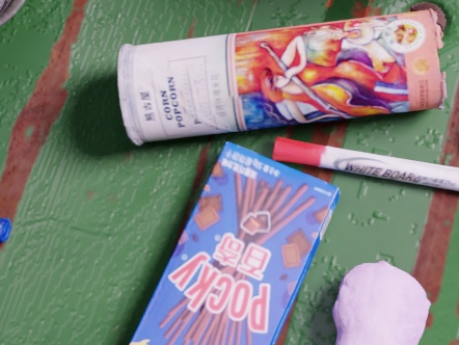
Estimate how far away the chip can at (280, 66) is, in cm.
65.2
